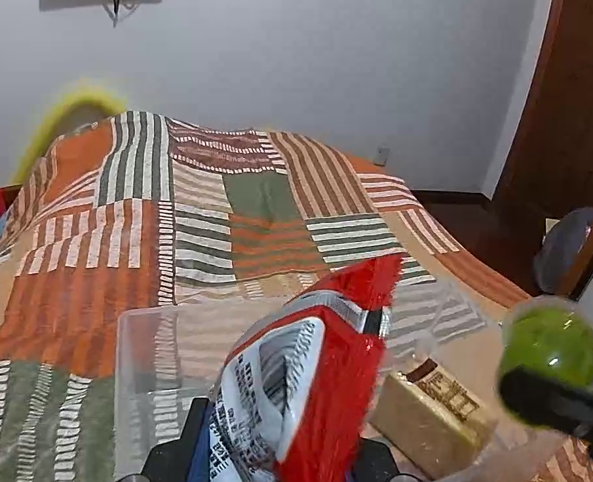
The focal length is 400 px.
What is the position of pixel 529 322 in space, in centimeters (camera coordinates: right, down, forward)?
(9.9, 3.1, 14.7)

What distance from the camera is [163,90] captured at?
132.7 centimetres

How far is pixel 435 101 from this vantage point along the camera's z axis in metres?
1.817

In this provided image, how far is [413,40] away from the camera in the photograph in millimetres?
1588

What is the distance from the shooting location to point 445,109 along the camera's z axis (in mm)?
1869

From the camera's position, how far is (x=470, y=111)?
6.343 ft

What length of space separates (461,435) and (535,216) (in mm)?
2139

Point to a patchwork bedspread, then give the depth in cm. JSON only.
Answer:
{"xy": [114, 251], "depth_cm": 42.4}

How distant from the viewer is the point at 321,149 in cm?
73.3

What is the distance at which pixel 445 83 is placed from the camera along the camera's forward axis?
1.777 meters

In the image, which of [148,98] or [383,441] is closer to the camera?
[383,441]

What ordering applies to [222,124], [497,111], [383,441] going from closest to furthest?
[383,441]
[222,124]
[497,111]

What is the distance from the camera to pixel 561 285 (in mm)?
1225

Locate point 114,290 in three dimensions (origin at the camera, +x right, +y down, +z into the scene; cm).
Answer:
(-18.7, 4.6, 38.2)

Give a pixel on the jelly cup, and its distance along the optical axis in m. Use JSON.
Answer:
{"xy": [550, 353], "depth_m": 0.135}

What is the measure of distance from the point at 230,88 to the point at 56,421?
55.30 inches

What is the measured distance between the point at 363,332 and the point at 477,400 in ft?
0.561

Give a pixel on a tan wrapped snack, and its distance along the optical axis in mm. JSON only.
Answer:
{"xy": [436, 415], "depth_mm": 209}

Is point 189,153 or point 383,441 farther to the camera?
point 189,153

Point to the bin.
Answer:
[141, 382]

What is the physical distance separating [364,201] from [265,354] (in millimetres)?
562
